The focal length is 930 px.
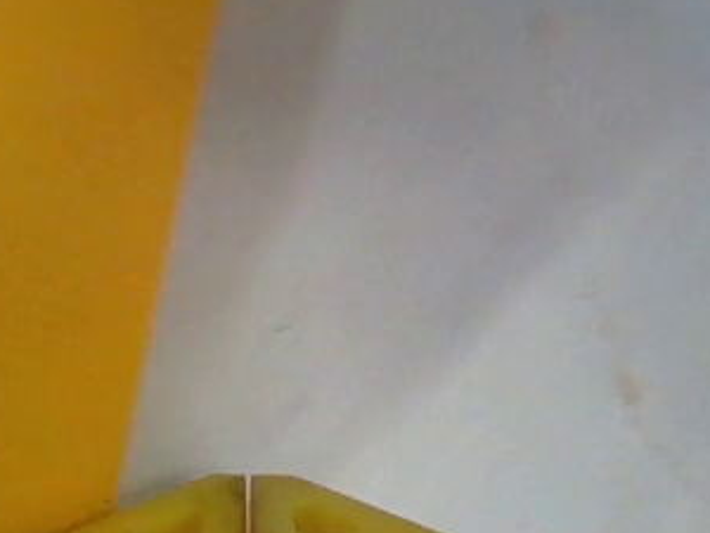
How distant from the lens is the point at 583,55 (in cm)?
12.9

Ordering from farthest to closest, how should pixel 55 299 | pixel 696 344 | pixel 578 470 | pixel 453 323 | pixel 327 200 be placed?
pixel 696 344 → pixel 578 470 → pixel 453 323 → pixel 327 200 → pixel 55 299

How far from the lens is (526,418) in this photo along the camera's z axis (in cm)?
14.6

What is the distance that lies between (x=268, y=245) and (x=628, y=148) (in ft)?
0.23

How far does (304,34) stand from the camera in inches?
3.58

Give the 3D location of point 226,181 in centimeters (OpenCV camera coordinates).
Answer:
(-1.3, -0.8, 8.9)

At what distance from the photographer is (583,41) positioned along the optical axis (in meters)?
0.13

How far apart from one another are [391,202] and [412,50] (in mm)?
17

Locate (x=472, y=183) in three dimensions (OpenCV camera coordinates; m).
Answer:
(0.014, -0.011, 0.119)

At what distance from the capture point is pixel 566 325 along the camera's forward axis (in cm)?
14.7

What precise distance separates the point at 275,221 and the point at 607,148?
6.5 centimetres

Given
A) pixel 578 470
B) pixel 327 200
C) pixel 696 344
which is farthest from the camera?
pixel 696 344

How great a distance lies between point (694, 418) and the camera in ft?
0.64

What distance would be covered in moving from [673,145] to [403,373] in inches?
2.60

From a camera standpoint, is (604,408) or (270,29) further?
(604,408)

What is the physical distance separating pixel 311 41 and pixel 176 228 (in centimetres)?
2.3

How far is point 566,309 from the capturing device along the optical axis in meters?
0.15

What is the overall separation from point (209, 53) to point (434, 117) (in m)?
0.04

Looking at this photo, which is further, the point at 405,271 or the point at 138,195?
the point at 405,271

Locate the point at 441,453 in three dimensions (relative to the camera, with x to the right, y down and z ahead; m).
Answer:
(0.011, 0.025, 0.132)

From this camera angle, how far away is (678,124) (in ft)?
0.51

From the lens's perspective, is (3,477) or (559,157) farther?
(559,157)

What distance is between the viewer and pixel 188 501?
0.277 ft
